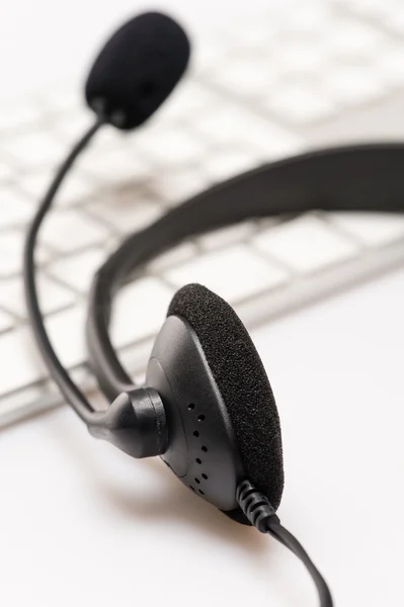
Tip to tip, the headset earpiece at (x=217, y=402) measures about 2 inches.
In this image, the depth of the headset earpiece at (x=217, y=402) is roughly 12 inches.
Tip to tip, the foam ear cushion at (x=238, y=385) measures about 2 inches.
